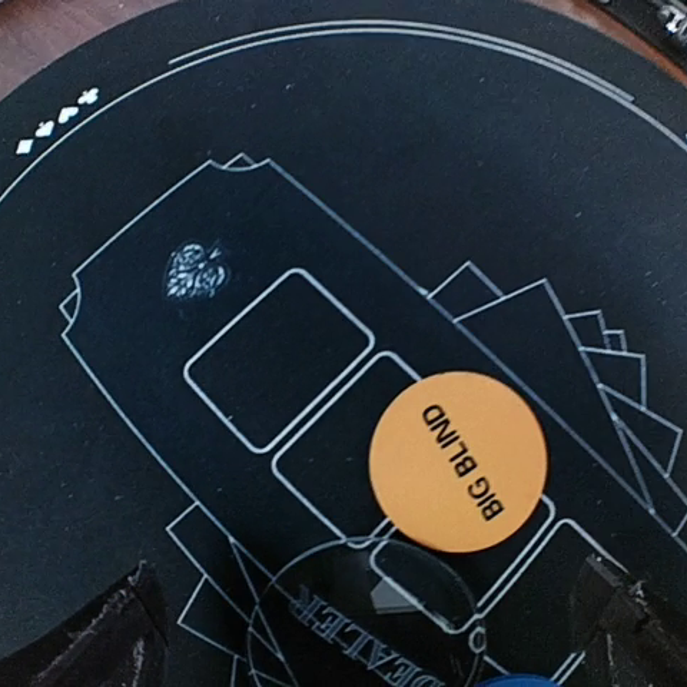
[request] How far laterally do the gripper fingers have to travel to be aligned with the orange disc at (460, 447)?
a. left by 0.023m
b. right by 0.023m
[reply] b
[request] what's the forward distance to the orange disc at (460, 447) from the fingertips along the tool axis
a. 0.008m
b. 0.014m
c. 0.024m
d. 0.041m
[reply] d
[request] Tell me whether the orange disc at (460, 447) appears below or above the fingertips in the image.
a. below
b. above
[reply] b
